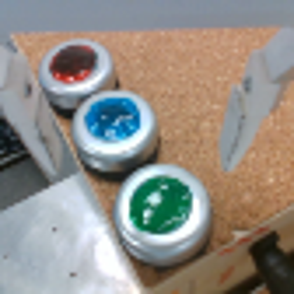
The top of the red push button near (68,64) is 42 mm above the table.
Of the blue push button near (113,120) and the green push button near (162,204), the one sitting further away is the blue push button.
